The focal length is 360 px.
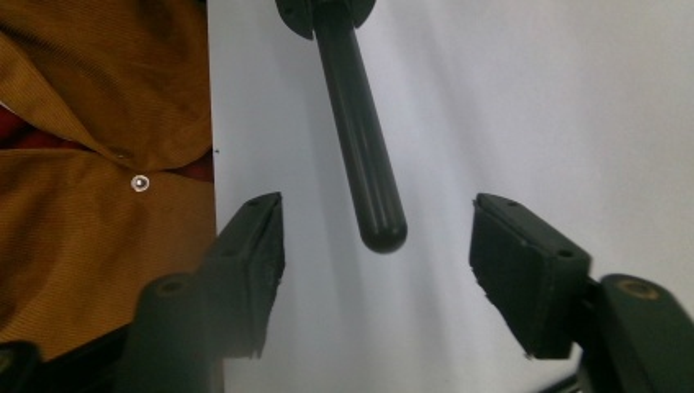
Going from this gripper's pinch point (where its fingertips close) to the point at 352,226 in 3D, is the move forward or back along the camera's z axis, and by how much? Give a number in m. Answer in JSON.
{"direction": "forward", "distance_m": 0.057}

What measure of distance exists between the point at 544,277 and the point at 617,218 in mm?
116

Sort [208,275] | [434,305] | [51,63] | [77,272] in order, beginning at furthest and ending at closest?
[51,63] → [77,272] → [434,305] → [208,275]

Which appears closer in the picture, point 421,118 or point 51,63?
point 421,118

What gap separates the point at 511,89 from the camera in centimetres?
16.5

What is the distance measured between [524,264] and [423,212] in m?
0.091

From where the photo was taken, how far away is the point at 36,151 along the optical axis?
0.196m

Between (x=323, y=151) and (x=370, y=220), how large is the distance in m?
0.095

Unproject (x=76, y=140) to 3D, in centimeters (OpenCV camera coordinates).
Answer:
(-15.4, -3.2, 20.1)

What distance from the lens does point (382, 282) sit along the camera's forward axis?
16.4cm

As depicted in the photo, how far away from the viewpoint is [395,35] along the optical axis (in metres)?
0.176

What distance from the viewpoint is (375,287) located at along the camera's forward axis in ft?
0.540

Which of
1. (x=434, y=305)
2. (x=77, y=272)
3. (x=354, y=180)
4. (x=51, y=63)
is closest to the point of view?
(x=354, y=180)

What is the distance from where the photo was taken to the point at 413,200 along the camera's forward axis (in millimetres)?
166

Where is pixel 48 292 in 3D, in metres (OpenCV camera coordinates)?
(-0.163, 0.053, 0.193)

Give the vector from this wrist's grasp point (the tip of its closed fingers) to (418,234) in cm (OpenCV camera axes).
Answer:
(2.4, 1.2, 5.2)

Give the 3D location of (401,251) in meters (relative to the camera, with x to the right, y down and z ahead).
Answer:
(0.026, 0.026, 0.165)

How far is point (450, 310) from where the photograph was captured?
15.9 centimetres

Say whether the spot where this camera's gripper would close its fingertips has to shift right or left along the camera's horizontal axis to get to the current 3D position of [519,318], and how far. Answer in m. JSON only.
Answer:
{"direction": "right", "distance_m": 0.029}

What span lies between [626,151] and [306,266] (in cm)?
15.2

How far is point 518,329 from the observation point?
78 millimetres

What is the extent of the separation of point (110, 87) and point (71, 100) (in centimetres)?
2.5

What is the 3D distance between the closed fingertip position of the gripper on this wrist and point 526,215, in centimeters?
4.4

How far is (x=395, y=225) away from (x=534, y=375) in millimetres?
119

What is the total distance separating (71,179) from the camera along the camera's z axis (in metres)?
0.209

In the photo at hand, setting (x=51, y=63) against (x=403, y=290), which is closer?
(x=403, y=290)

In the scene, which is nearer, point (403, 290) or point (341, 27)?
point (341, 27)
